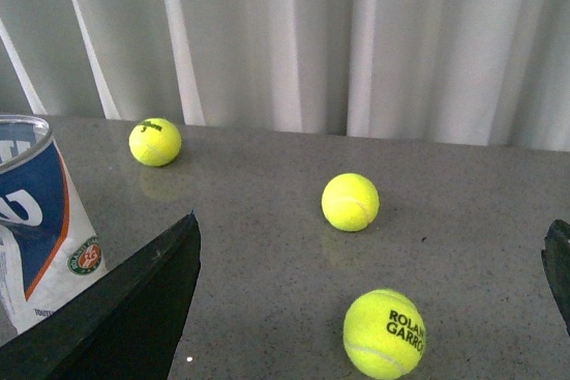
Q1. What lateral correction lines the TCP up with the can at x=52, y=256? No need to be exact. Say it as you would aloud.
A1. left: eight inches

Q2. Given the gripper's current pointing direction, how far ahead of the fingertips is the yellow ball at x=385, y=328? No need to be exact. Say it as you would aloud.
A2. five inches

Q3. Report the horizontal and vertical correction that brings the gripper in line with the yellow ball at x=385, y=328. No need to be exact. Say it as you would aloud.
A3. right: one inch; down: nine inches

